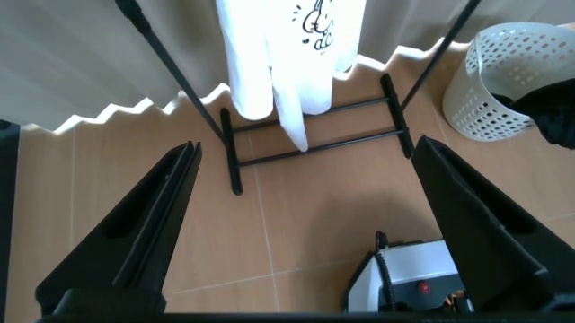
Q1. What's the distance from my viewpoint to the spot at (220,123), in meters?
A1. Looking through the camera, the spot at (220,123) is about 1.341 m away.

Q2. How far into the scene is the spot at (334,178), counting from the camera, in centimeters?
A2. The spot at (334,178) is at a depth of 123.8 cm.

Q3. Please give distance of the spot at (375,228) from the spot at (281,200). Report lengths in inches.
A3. In the real scene, the spot at (375,228) and the spot at (281,200) are separated by 15.4 in, point to point.

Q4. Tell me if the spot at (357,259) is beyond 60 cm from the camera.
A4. yes

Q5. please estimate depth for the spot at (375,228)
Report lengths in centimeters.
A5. The z-distance from the camera to the spot at (375,228) is 116.3 cm.

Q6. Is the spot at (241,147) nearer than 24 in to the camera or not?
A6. no

